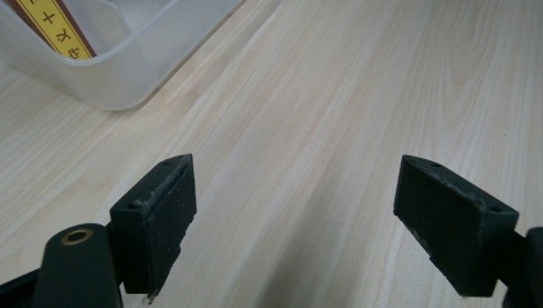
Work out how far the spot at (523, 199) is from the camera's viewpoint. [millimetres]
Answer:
161 millimetres
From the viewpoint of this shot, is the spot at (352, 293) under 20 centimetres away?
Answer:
Yes
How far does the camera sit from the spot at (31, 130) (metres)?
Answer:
0.179 metres
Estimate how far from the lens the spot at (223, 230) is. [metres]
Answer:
0.150 metres
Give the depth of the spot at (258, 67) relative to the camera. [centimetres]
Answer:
21.1 centimetres
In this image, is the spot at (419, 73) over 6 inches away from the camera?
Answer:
Yes
